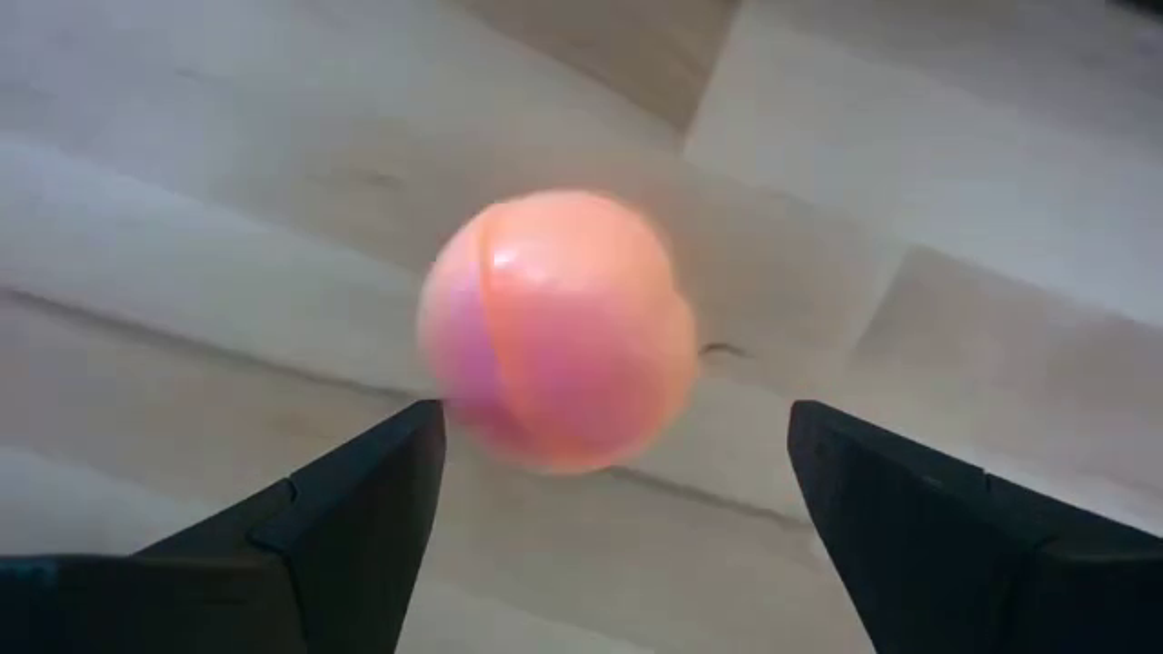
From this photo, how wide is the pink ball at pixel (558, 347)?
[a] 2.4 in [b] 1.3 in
a
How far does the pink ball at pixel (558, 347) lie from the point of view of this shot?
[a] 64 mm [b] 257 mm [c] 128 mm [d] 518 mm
c
